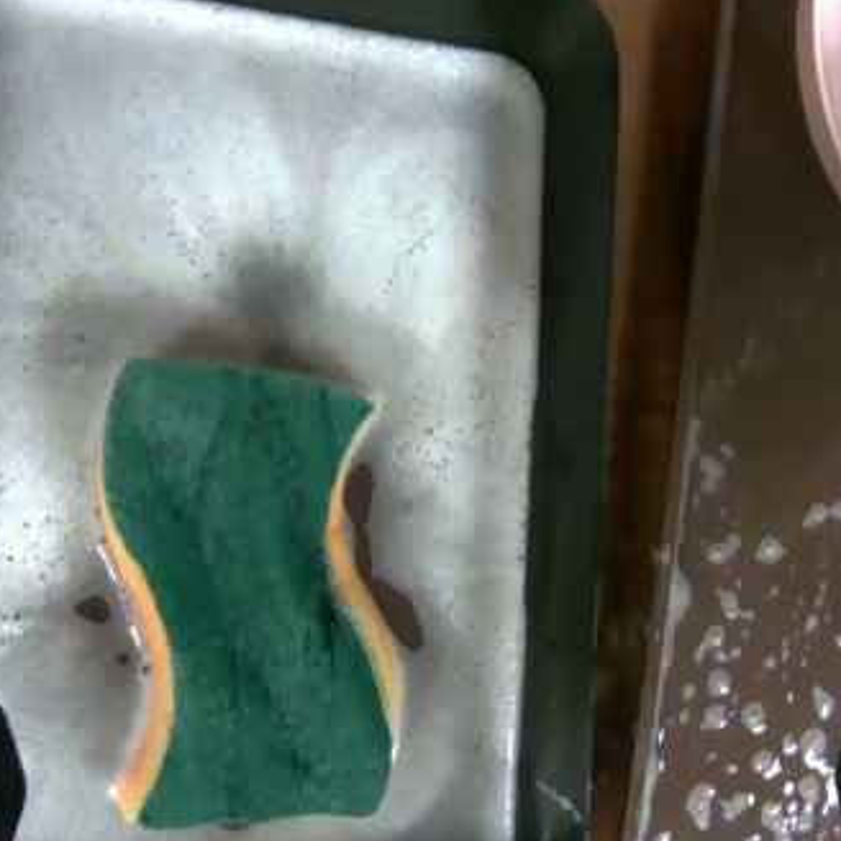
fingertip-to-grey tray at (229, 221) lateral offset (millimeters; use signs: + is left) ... 59
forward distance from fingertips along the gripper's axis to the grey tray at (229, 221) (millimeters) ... 171
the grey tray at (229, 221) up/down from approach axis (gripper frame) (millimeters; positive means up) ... 27
